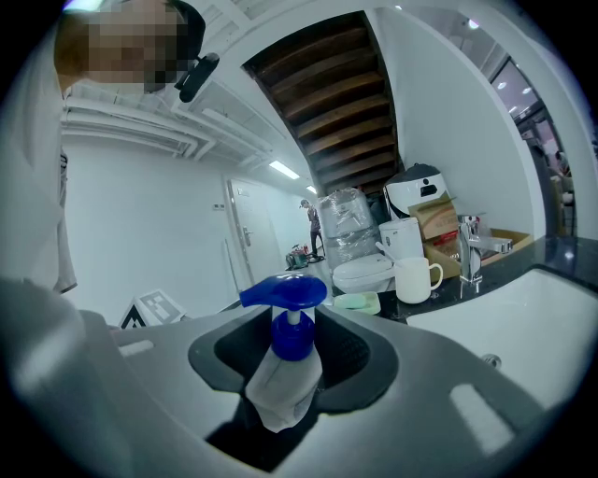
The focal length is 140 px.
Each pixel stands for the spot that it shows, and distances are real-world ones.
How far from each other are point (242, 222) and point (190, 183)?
982mm

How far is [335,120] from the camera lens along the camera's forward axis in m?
1.310

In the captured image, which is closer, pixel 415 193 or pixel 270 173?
pixel 415 193

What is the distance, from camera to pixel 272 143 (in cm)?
221.0

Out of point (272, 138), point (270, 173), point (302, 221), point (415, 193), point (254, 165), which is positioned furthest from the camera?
point (302, 221)

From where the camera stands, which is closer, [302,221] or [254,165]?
[254,165]

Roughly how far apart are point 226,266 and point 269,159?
6.599 ft

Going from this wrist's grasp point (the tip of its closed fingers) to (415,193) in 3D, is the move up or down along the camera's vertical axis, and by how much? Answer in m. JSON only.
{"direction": "up", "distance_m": 0.393}

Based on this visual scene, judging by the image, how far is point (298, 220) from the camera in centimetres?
411.1

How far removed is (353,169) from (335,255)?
1.385 metres

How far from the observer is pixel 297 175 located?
334.3 cm

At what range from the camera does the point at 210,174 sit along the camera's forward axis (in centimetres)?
188.3

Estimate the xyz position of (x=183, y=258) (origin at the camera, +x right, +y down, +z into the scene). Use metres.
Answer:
(-1.283, 0.257, 1.351)

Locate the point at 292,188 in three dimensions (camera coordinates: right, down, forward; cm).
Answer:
(-10.9, -149.2, 429.8)

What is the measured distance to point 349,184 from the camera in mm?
2137

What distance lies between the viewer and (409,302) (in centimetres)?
25.9

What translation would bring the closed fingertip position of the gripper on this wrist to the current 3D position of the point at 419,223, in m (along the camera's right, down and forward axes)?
(0.828, -0.134, 0.665)

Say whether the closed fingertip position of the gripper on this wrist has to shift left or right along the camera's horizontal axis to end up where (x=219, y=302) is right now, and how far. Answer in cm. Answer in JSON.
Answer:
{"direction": "left", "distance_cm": 97.8}

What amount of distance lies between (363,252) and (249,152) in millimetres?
2384

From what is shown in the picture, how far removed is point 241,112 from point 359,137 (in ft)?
5.159

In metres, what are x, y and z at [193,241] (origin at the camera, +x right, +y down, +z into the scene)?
(-1.251, 0.070, 1.508)

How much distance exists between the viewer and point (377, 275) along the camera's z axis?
83.2 centimetres

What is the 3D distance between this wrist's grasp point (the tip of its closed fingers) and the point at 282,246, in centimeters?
303.4

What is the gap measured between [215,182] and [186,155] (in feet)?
1.922

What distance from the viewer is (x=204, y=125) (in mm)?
1364

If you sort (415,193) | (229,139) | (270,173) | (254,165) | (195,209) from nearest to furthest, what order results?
(415,193) < (195,209) < (229,139) < (254,165) < (270,173)
